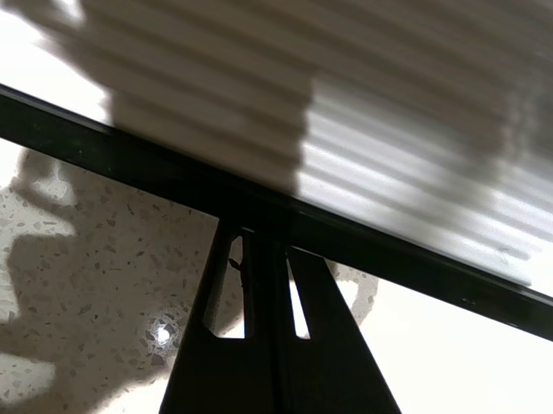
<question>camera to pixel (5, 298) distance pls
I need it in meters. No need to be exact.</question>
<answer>0.17</answer>
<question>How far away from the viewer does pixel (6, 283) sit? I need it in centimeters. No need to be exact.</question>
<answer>17</answer>
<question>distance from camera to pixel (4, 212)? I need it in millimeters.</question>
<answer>160</answer>
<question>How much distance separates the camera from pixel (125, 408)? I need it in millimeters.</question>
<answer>188</answer>
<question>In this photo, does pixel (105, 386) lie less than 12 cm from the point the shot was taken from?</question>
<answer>no</answer>
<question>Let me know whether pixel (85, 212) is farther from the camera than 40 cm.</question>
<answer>no</answer>
